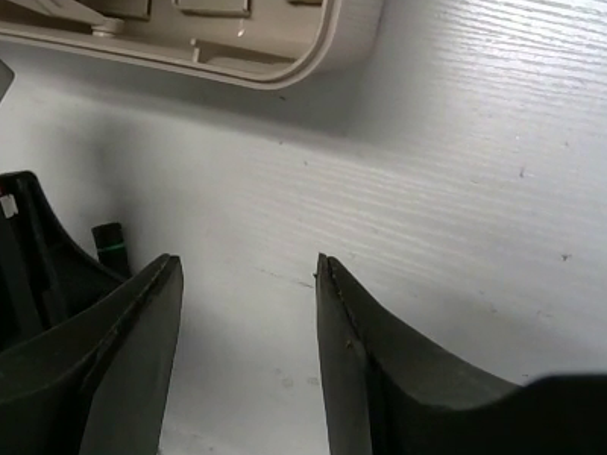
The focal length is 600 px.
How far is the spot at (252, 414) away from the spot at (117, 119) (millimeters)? 186 millimeters
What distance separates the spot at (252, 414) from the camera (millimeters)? 336 millimeters
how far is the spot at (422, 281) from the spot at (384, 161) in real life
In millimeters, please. 61 millimeters
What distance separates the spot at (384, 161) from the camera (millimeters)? 288 millimeters
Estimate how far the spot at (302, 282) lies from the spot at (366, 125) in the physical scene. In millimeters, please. 88 millimeters
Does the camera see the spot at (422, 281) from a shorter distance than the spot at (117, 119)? yes
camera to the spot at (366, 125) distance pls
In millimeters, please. 289 millimeters
